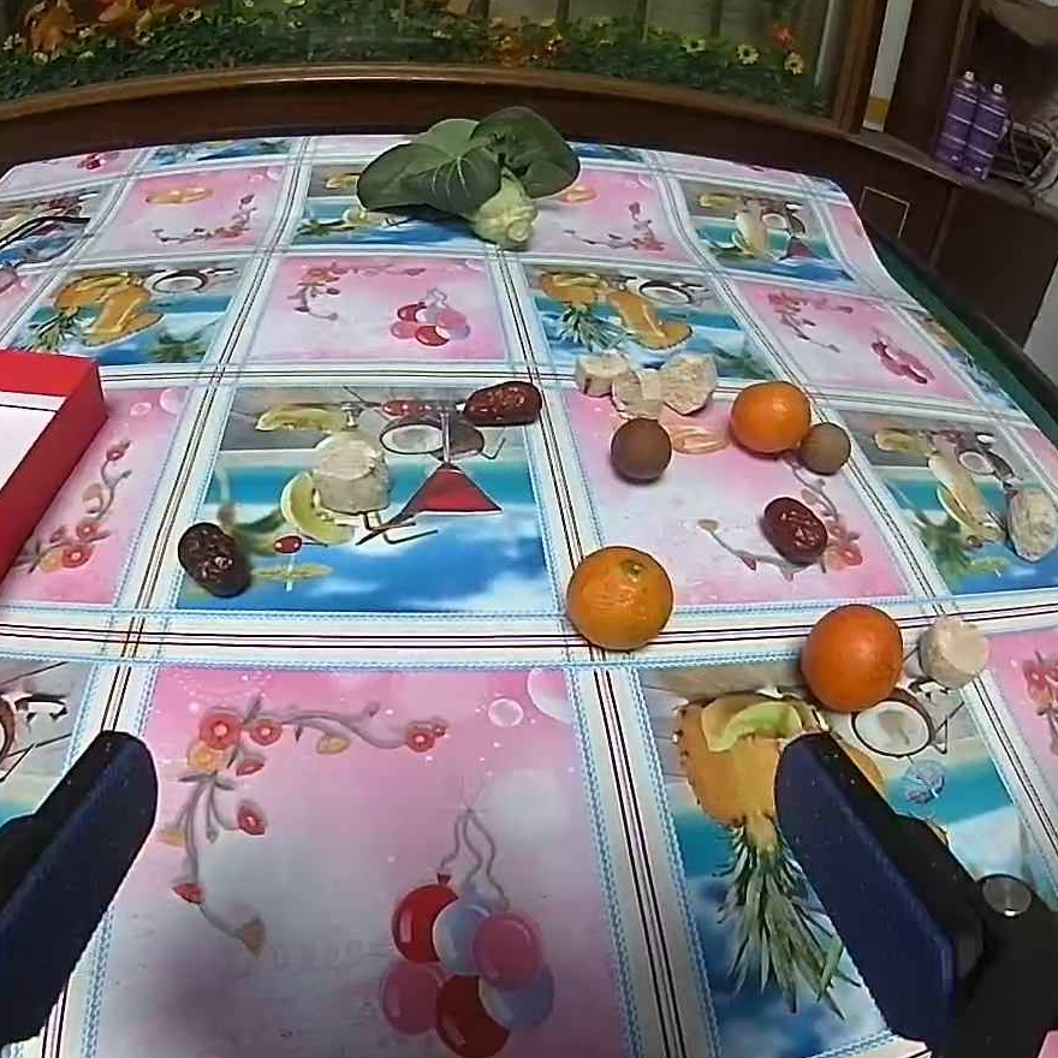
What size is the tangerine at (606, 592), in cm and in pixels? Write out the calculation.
Physical size ≈ 3.2 cm
Edge pixels: (572, 575), (666, 622)
Apparent size = √((666 − 572)² + (622 − 575)²) = 105 px
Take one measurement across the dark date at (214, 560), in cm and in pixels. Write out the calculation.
Physical size ≈ 2.7 cm
Edge pixels: (184, 530), (244, 590)
Apparent size = √((244 − 184)² + (590 − 530)²) = 85 px
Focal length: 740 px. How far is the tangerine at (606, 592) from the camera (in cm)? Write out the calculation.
Distance = focal length × physical size / apparent size = 740 × 3.2 / 105 = 22.6 cm
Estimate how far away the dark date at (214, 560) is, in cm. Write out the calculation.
Distance = focal length × physical size / apparent size = 740 × 2.7 / 85 = 23.5 cm
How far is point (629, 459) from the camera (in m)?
0.276
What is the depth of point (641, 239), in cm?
49.2
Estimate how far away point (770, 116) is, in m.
1.154
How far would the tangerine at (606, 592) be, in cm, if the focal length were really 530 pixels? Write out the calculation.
Distance = focal length × physical size / apparent size = 530 × 3.2 / 105 = 16.2 cm
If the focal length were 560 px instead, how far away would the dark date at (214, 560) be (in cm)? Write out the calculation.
Distance = focal length × physical size / apparent size = 560 × 2.7 / 85 = 17.8 cm
